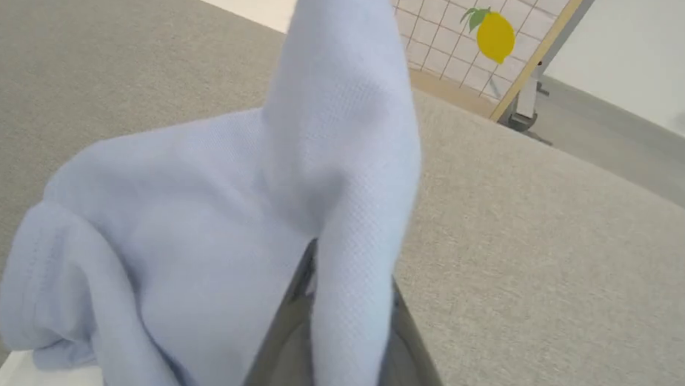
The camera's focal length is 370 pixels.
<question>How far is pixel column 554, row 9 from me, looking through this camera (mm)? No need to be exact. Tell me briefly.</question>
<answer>686 mm, roughly.</answer>
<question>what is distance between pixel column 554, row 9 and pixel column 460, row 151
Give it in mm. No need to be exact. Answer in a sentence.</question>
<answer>My estimate is 535 mm.</answer>
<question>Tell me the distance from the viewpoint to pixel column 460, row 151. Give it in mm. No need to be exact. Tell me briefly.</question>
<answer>Somewhere near 338 mm.</answer>
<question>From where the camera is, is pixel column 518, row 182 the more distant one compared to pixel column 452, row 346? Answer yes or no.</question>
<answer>Yes.</answer>
